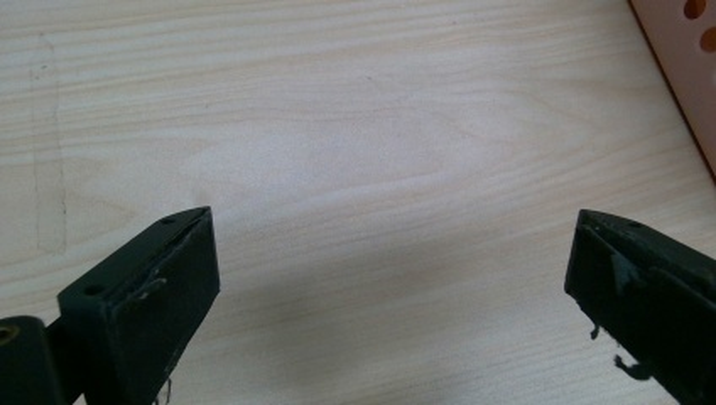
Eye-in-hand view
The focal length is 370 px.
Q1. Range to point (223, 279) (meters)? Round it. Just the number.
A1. 0.13

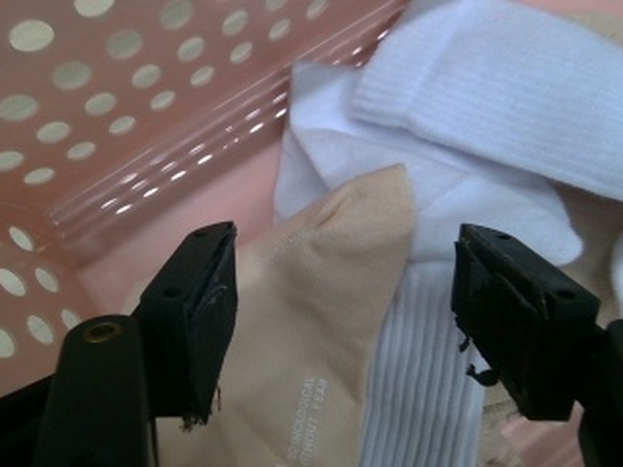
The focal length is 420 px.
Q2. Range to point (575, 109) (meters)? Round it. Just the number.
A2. 0.12

